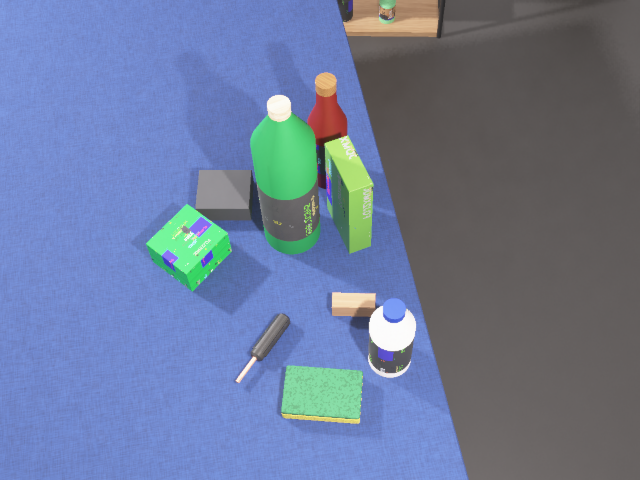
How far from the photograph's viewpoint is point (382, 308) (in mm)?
1172

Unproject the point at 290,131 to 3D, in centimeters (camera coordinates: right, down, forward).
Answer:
(-3.8, -14.0, 114.4)

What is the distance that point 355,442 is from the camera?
1215mm

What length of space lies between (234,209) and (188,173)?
0.13 metres

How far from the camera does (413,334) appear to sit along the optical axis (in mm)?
1172

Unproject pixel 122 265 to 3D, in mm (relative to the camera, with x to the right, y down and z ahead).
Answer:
(-306, 39, 1367)

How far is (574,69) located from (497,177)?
43.6cm

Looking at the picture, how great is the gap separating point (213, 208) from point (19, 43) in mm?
543

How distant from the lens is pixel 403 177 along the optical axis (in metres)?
2.29

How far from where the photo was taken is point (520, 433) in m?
1.94

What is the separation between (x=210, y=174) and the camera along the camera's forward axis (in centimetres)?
140.5

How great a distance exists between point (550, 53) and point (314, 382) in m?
1.59

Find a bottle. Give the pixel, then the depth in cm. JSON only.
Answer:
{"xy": [391, 338], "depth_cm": 115.9}

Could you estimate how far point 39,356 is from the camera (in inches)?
50.96

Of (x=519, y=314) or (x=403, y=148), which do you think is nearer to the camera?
(x=519, y=314)

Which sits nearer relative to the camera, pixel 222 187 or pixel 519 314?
pixel 222 187

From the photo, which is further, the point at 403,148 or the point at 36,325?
the point at 403,148

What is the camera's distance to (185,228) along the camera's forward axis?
4.365 feet
